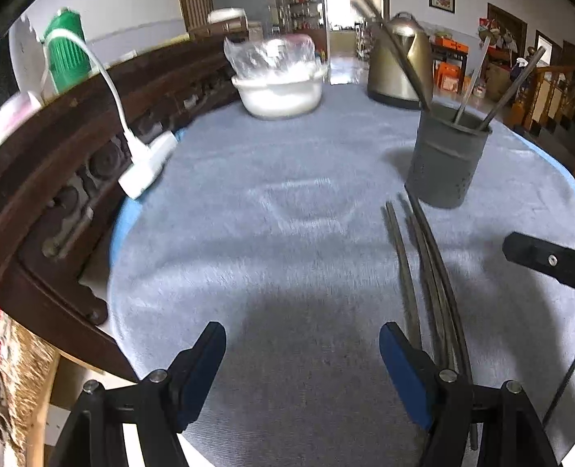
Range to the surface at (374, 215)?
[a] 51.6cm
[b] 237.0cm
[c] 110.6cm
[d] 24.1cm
[d] 24.1cm
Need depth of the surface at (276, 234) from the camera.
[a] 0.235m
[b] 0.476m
[a] 0.235m
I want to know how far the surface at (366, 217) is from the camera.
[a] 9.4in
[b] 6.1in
[a] 9.4in
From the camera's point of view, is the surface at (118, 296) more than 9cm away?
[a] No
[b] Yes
[b] Yes
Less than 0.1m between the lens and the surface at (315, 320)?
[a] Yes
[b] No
[b] No
